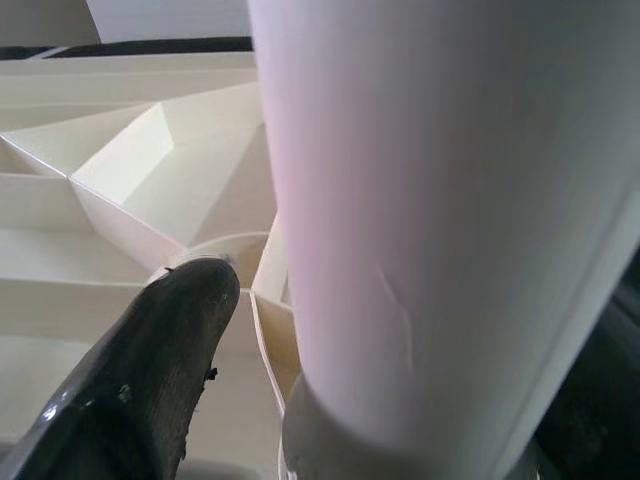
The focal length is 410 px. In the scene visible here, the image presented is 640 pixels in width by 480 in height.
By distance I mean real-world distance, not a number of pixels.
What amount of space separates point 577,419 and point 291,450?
0.046 metres

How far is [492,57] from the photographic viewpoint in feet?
0.115

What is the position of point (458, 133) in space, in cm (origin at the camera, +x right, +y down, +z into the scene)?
(1.3, -1.0, 3.8)

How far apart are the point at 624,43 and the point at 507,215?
18 millimetres

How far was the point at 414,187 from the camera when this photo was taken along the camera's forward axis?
0.041 m

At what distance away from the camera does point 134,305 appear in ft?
0.241

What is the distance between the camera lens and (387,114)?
0.039 meters

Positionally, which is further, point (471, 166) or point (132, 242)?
point (132, 242)

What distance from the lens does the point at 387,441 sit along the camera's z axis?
0.190ft

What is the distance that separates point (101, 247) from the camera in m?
0.240

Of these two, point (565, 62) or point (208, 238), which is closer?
point (565, 62)

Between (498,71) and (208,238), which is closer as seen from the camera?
(498,71)

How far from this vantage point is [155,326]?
2.64 inches

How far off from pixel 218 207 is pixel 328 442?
0.679ft

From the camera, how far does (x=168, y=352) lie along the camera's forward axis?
65mm

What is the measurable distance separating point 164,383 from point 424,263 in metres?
0.045

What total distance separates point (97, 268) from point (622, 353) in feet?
0.774

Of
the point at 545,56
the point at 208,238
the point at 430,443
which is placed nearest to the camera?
the point at 545,56

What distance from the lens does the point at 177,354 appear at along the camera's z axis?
0.067 m

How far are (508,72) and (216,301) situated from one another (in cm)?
6.7

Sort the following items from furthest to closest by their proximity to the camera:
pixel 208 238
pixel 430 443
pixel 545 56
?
1. pixel 208 238
2. pixel 430 443
3. pixel 545 56

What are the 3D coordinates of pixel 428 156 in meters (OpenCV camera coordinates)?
(0.011, -0.008, 0.039)

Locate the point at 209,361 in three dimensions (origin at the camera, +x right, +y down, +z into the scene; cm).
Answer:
(-2.2, 2.5, 8.0)
